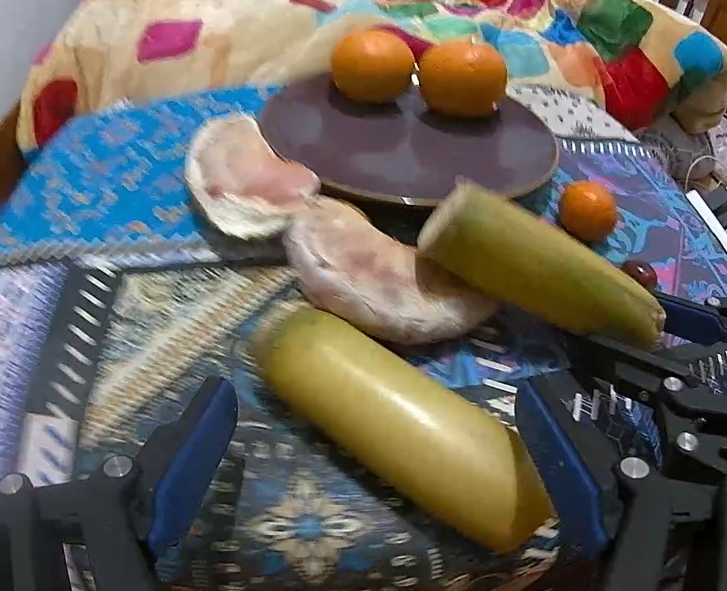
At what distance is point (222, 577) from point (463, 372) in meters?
0.119

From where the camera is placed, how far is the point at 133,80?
446 mm

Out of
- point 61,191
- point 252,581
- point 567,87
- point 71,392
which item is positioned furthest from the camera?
point 567,87

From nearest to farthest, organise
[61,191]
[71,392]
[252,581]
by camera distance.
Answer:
[252,581], [71,392], [61,191]

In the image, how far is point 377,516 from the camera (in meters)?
0.125

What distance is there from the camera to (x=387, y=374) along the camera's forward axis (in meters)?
0.129

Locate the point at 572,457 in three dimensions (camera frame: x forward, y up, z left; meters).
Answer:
(0.075, -0.034, -0.043)

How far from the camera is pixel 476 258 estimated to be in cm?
14.4

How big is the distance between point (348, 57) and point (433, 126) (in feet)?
0.258

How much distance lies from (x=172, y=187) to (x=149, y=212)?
0.024 metres

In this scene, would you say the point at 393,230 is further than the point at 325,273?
Yes

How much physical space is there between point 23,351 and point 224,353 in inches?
4.23

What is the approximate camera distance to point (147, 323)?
0.548ft

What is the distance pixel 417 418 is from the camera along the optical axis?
120mm

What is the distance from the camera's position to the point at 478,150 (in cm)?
25.6

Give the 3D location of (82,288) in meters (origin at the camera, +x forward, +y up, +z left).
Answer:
(0.175, 0.002, 0.141)

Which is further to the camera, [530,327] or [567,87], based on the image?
[567,87]

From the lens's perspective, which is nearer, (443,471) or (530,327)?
(443,471)

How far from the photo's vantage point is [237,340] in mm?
166

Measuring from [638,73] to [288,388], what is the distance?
71.5cm

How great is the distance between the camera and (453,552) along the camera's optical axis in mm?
118

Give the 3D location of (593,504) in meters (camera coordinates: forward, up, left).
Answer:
(0.062, -0.040, -0.042)

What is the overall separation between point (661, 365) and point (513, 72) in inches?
21.20
